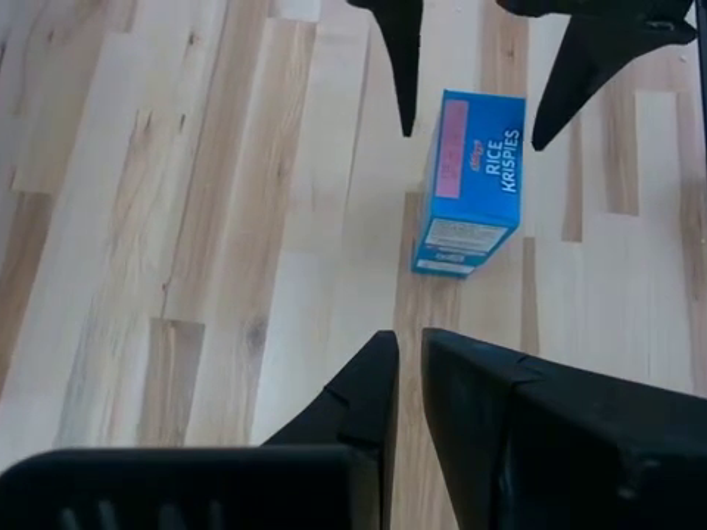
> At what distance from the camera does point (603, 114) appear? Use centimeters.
37.8 cm.
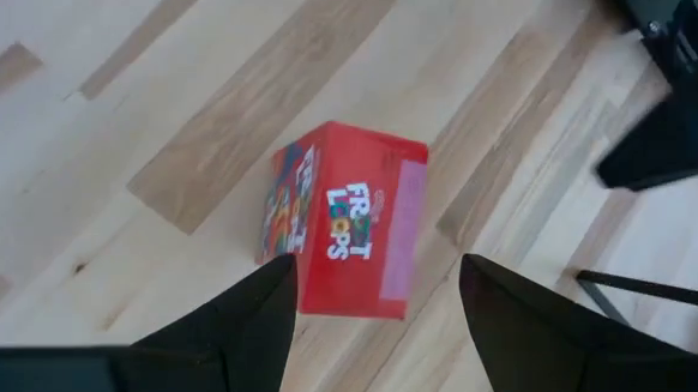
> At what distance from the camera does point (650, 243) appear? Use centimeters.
39.3 cm.
